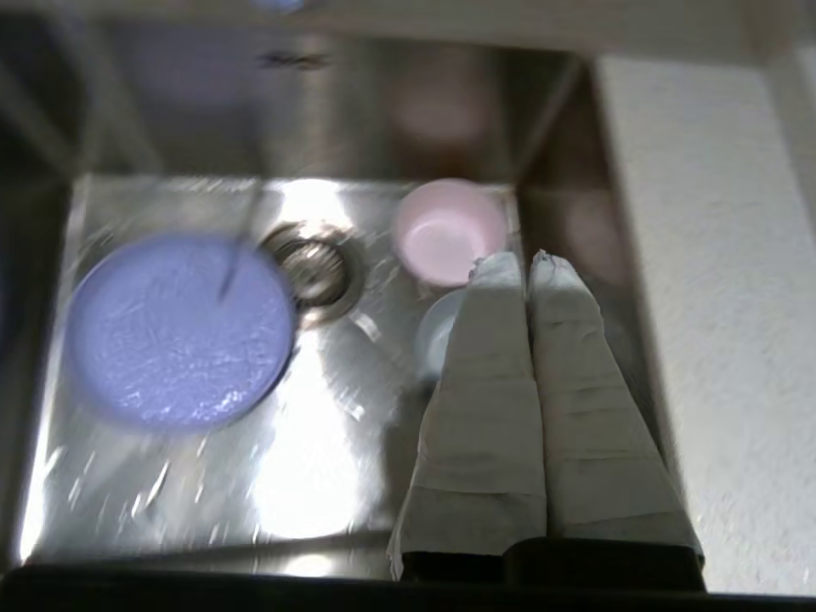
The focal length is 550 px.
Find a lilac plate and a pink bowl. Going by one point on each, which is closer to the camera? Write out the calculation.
Lilac plate: pixel (181, 349), depth ≈ 52.8 cm
Pink bowl: pixel (450, 222), depth ≈ 62.6 cm
Comparison: 52.8 < 62.6
Closer: lilac plate
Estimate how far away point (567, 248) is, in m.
0.53
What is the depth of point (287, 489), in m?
0.51
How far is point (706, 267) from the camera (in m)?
0.42
